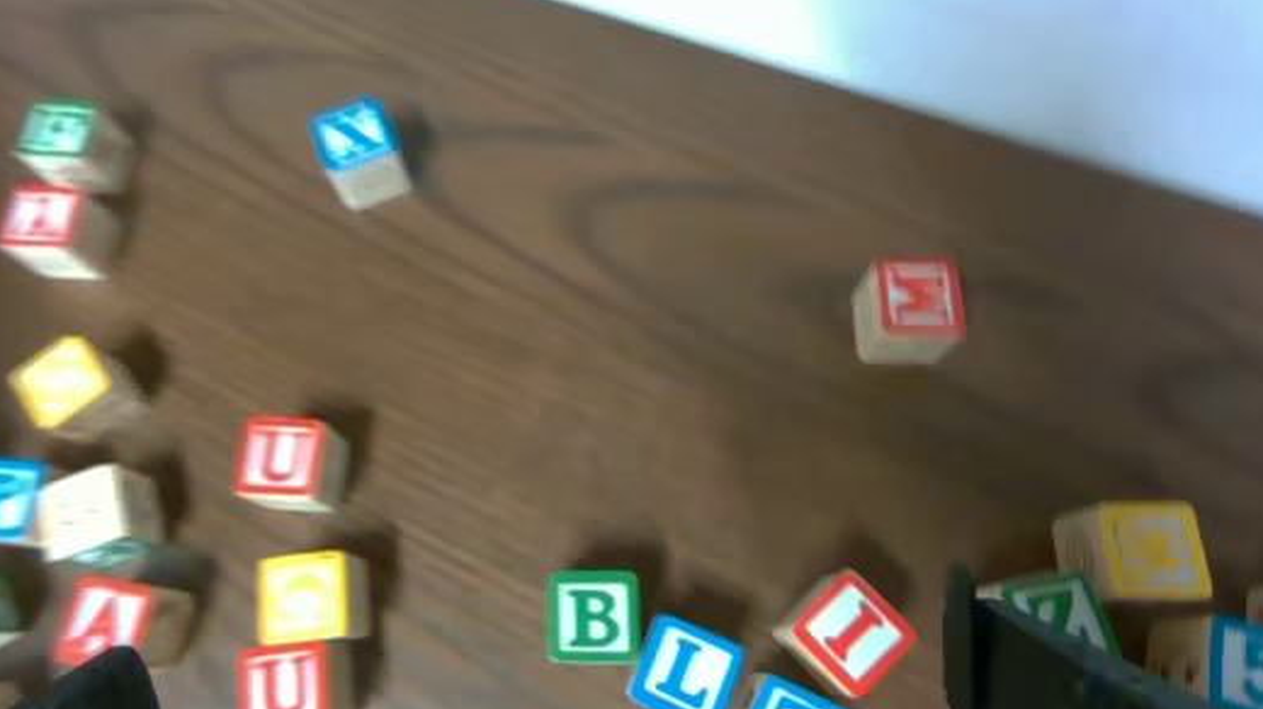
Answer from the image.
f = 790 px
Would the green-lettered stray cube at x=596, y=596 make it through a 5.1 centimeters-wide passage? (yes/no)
Yes.
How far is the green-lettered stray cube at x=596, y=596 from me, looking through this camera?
Approx. 26.8 centimeters.
